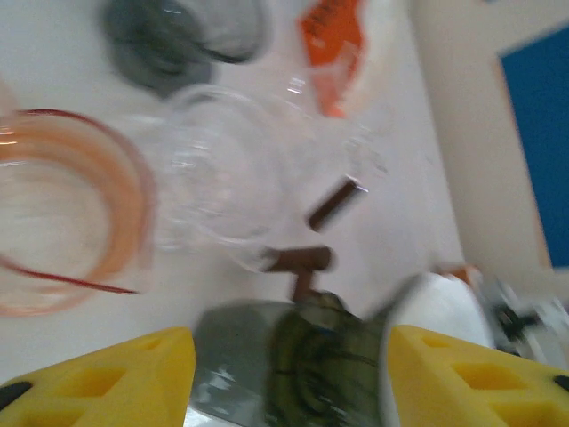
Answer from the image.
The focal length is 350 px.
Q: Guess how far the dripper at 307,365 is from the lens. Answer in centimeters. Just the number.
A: 20.1
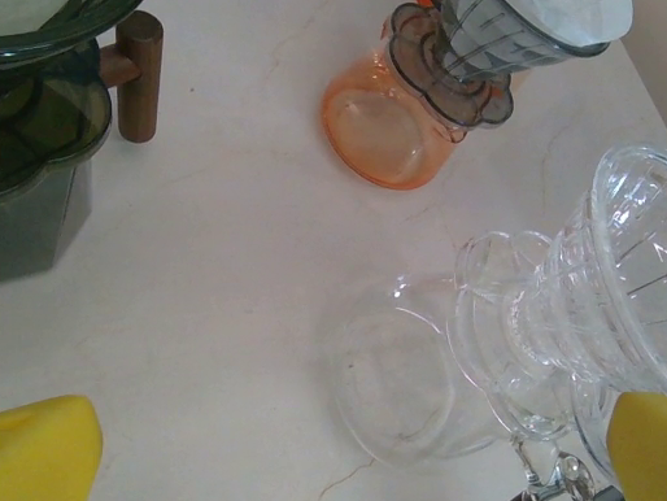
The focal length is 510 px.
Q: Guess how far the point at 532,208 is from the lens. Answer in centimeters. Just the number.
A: 44.7
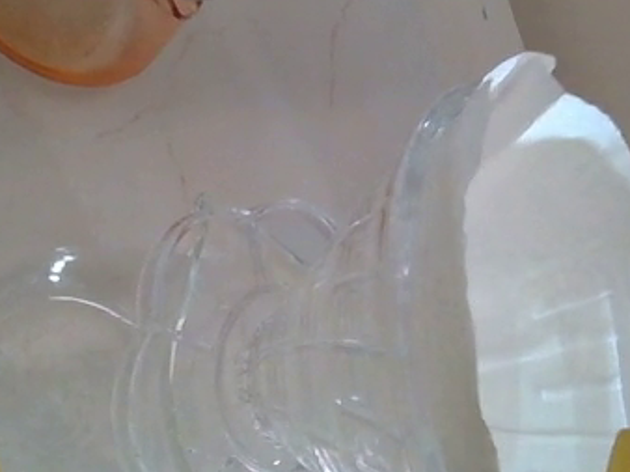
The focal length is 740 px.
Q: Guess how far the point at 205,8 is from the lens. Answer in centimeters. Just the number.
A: 36.8
